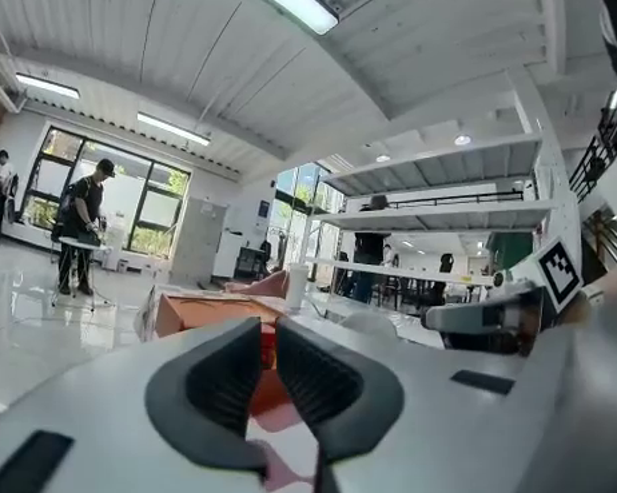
camera to the box @ 213,311 distance pls
Answer:
0.37 metres.
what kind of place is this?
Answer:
it's a bright indoor workspace with a shiny floor, big windows and white shelving.
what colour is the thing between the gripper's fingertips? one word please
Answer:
red
Compute the depth of pixel 242,122 in camera coordinates.
Answer:
2.67 metres.
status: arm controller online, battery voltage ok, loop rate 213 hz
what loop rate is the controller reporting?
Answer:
213 hz
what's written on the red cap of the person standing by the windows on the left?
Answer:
the cap on that person is black, not red, and no writing can be made out on it.
Does pixel 441,302 sit beyond the 6 metres mark from the camera? Answer yes or no.
Answer:
No.
Please tell me the depth of pixel 139,118 as seen from the camera.
Answer:
1.90 metres.
